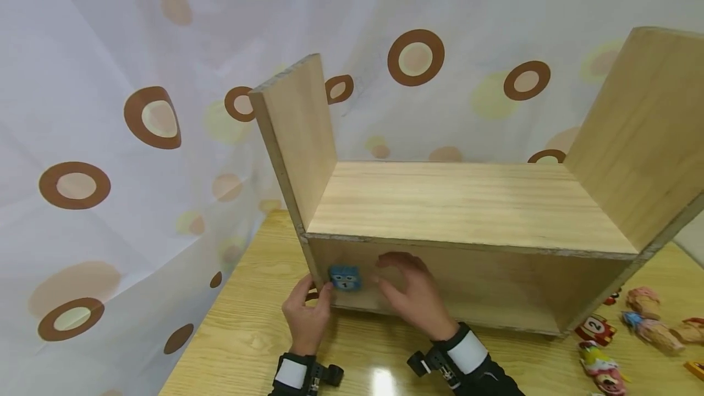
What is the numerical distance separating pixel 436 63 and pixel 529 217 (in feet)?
1.131

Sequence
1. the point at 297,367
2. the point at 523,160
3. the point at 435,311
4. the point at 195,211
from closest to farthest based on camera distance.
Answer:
1. the point at 435,311
2. the point at 297,367
3. the point at 195,211
4. the point at 523,160

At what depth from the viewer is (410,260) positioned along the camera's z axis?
408 mm

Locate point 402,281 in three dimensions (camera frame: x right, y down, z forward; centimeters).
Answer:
(8.0, 12.9, 38.4)

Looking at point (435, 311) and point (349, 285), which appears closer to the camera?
point (435, 311)

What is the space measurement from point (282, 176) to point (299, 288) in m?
0.247

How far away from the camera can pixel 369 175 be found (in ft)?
1.490

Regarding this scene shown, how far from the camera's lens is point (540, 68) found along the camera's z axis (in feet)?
1.570

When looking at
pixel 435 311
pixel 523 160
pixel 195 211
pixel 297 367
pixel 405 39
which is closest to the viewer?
pixel 435 311

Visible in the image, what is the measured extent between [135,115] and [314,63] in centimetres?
27.6

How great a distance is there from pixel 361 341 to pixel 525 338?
278 millimetres

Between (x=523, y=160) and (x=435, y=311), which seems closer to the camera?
(x=435, y=311)

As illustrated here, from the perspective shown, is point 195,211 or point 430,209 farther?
point 195,211

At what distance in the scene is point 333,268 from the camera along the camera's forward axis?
48.3 cm

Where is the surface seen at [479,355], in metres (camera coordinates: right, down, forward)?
(0.161, 0.208, 0.328)

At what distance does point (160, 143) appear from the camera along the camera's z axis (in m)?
0.426

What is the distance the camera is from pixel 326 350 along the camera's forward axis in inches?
19.52

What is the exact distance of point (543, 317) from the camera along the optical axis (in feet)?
1.439

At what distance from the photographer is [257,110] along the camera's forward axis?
255 mm

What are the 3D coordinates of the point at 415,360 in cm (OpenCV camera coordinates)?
(9.8, 24.8, 37.8)

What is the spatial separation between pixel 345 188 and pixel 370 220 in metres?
0.088

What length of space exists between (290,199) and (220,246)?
1.430 feet

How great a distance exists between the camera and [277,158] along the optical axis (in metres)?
0.289
